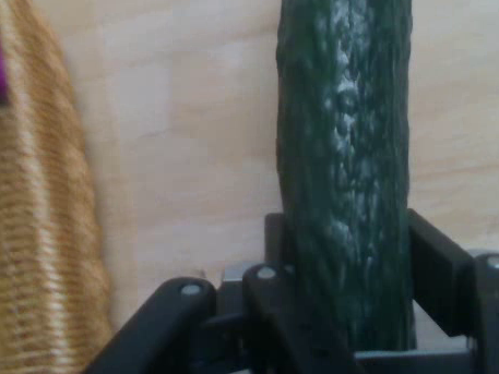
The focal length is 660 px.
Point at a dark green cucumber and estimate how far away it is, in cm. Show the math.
Position in the image: (345, 28)
Endpoints: (278, 113), (406, 113)
Span in the image = 406 − 278 = 128 px
Physical span ≈ 3.2 cm
Distance from the camera = focal length × physical span ÷ span in the image = 660 × 3.2 ÷ 128 = 16.5 cm
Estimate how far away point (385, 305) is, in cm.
15.2
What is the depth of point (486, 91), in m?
0.249
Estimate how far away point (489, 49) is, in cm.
25.0
